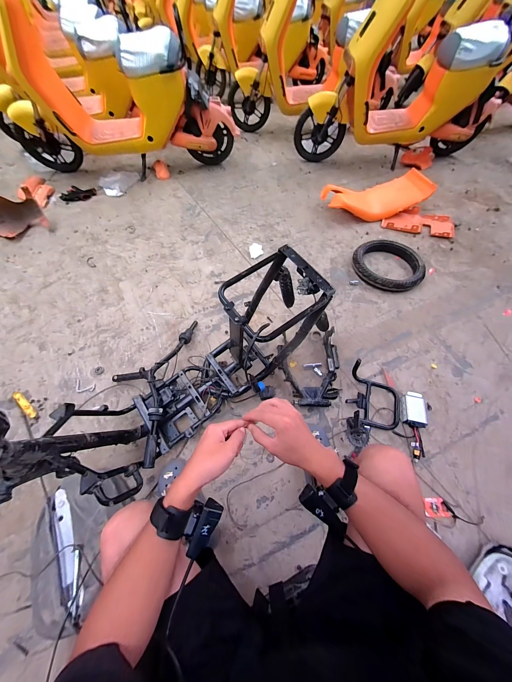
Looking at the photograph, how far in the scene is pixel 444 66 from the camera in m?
1.509

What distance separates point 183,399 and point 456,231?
6.245 feet

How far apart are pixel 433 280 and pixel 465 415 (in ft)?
2.371

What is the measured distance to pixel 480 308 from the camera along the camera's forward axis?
1196 millimetres

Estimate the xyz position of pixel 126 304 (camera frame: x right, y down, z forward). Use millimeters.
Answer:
(-642, -181, 1198)

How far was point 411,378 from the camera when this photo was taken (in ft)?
3.318

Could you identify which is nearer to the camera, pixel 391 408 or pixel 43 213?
pixel 391 408

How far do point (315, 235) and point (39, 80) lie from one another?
176.3 centimetres

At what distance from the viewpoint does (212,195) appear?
1.730 m

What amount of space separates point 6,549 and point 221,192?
2.043m

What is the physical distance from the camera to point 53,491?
0.738 m

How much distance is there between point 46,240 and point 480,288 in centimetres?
243.1

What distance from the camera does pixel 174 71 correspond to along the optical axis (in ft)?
4.608

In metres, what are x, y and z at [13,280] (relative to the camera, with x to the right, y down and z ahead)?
(-1.261, -0.314, 1.257)

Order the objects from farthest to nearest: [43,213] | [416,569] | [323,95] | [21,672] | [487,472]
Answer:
[323,95]
[43,213]
[487,472]
[21,672]
[416,569]

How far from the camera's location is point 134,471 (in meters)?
0.704

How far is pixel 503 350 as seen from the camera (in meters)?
1.096

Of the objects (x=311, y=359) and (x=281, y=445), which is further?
(x=311, y=359)

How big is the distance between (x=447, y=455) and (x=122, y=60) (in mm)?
2464

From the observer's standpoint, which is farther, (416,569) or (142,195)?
(142,195)

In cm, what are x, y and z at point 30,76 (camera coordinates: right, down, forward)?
(-122.6, -144.0, 131.3)

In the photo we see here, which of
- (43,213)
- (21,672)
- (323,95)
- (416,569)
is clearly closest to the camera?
(416,569)

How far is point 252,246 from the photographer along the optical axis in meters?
1.417
